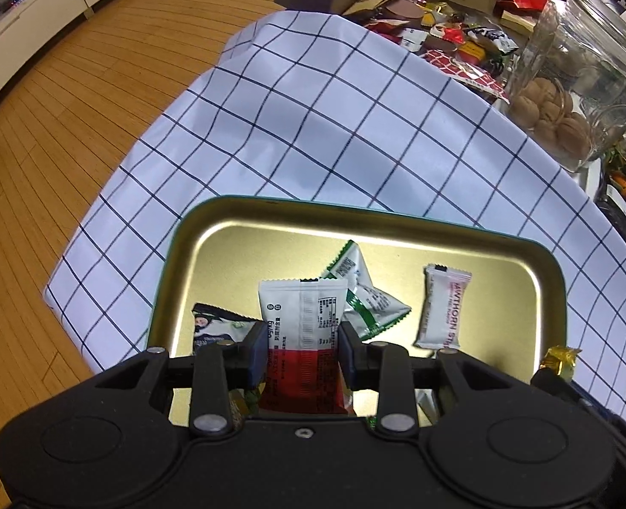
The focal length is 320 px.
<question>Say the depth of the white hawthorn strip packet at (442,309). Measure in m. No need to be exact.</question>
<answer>0.21 meters</answer>
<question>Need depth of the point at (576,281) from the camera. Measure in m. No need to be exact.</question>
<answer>0.22 meters</answer>
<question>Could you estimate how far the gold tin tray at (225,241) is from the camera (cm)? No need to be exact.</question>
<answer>24 centimeters</answer>
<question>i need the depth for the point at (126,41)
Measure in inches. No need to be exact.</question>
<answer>31 inches</answer>
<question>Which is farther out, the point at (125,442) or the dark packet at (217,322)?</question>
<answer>The dark packet at (217,322)</answer>
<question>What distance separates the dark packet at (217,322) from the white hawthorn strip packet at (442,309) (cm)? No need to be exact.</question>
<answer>16 centimeters</answer>
